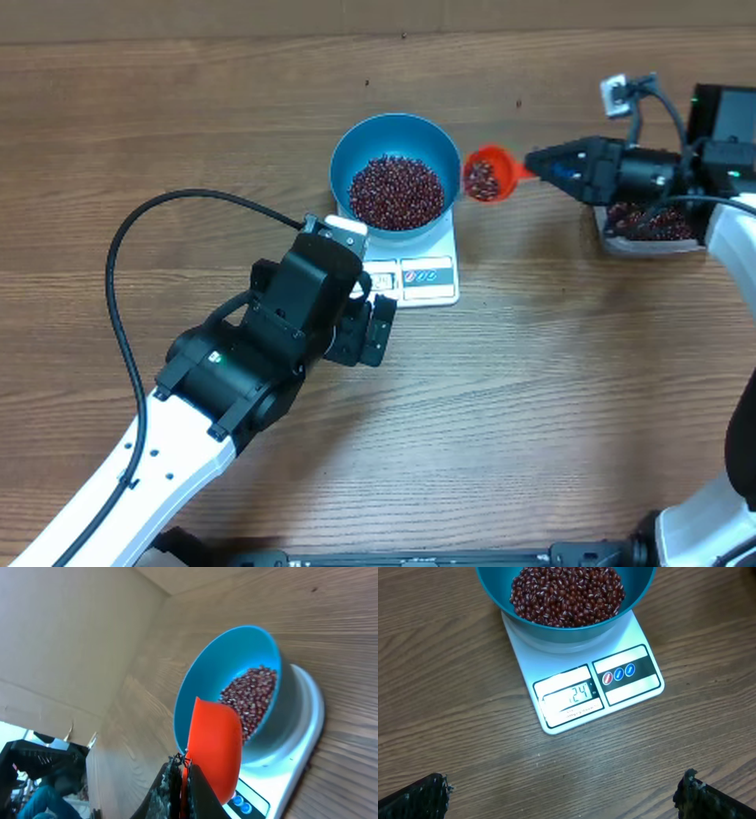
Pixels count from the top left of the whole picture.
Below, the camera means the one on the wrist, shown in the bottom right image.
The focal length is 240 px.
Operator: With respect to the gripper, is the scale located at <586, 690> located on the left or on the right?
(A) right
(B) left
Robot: A
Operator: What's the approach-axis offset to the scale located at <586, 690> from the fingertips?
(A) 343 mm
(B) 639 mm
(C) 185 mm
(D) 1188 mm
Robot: C
